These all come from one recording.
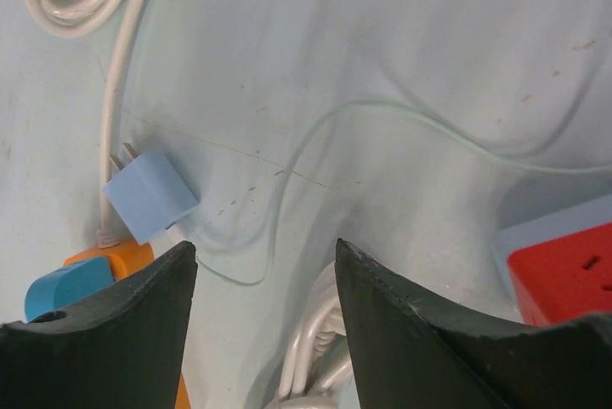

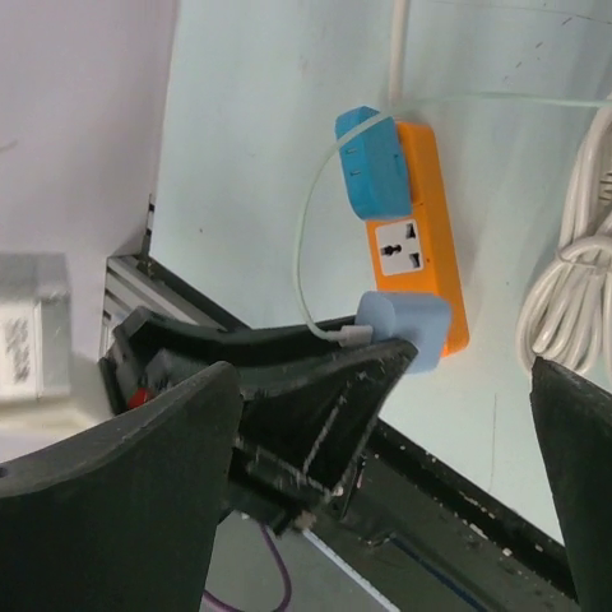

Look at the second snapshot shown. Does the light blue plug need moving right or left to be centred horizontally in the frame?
left

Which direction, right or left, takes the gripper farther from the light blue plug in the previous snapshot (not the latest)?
right

